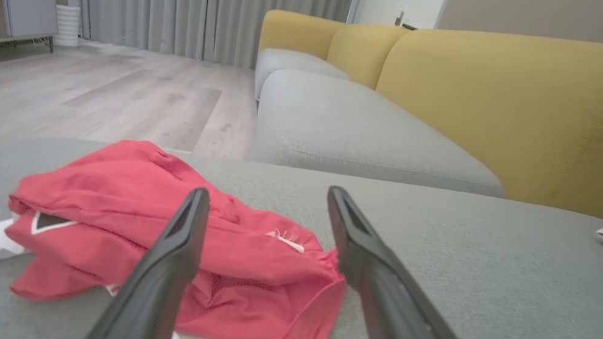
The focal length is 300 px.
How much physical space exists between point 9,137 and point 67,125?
0.22 metres

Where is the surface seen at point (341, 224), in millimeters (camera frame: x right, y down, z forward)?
(12, 17, 92)

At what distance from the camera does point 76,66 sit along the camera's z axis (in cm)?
199.7

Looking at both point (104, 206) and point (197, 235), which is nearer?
point (197, 235)

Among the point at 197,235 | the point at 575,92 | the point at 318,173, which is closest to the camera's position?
the point at 197,235

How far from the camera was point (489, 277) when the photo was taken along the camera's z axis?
28.9 cm

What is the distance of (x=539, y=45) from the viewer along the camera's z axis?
2.720ft

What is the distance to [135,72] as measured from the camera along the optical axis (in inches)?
86.33

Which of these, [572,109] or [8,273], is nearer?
[8,273]

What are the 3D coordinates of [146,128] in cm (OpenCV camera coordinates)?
(-72.1, -19.2, 131.7)

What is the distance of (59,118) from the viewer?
46.81 inches

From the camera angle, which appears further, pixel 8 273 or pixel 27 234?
pixel 8 273

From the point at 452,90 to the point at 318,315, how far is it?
1066 mm

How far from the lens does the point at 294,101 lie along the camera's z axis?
0.89 metres

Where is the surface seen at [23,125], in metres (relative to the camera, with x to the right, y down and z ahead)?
(-1.123, -0.182, 1.061)

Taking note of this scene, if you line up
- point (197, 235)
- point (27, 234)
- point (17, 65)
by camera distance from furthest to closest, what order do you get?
point (17, 65) → point (27, 234) → point (197, 235)

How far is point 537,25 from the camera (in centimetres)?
116.4

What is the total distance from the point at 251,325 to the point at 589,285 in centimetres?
35.5

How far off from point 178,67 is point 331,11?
71.05 inches

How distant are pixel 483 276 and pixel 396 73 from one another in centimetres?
133.1

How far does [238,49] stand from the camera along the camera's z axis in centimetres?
336.4

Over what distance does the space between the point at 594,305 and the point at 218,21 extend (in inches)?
141.85

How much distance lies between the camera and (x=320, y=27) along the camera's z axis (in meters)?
2.61
